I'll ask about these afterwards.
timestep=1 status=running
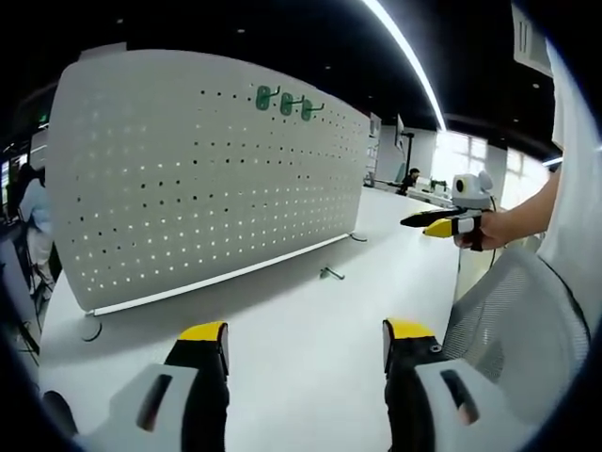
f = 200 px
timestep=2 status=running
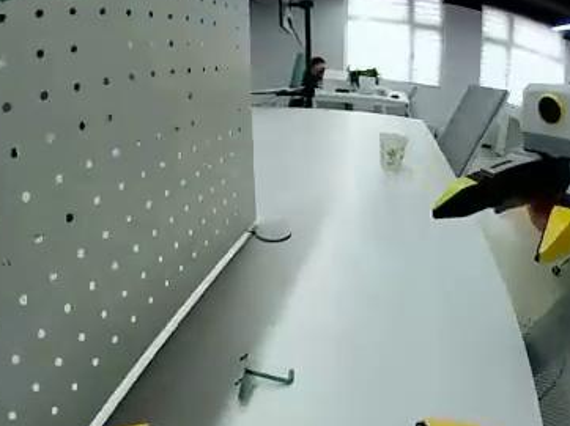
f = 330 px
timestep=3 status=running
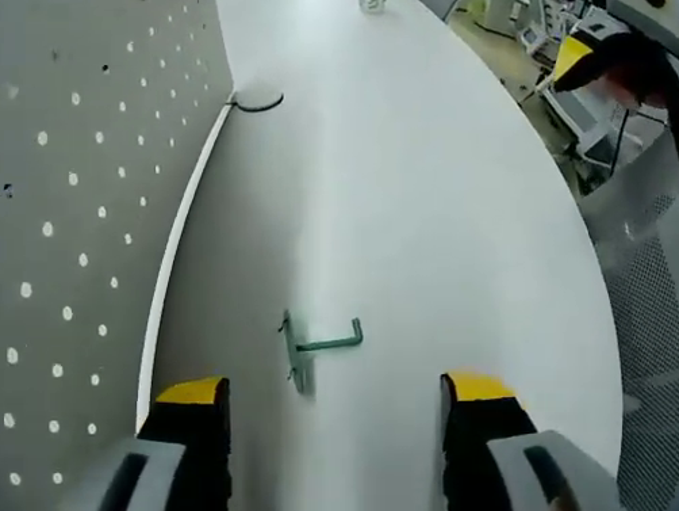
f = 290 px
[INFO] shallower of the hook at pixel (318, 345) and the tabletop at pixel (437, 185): The hook.
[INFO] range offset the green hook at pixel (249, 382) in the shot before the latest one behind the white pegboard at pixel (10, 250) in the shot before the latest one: 10.9 cm.
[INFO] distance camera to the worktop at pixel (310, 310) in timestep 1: 29.4 cm.
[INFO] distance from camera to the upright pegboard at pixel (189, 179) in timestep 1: 23.9 cm.
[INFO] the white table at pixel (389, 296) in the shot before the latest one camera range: 34.1 cm.
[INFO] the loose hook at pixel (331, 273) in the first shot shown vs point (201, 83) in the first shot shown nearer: Point (201, 83) in the first shot shown.
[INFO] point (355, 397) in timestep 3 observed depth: 14.1 cm.
